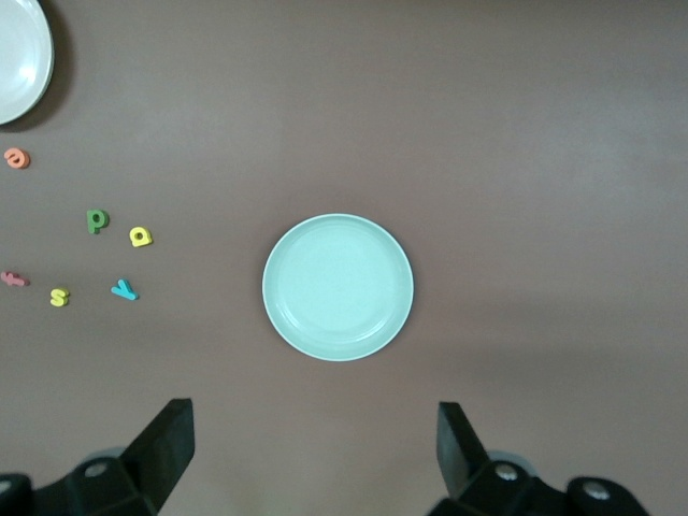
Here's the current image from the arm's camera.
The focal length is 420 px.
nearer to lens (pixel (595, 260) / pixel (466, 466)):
Pixel (466, 466).
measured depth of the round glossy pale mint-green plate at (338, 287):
56.7 centimetres.
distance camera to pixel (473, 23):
51.2 centimetres.
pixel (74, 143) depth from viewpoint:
55.0 centimetres.
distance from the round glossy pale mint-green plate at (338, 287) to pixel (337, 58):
29.5 centimetres.
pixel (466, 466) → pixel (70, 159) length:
62.8 centimetres.
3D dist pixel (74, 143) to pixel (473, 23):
54.0 centimetres.
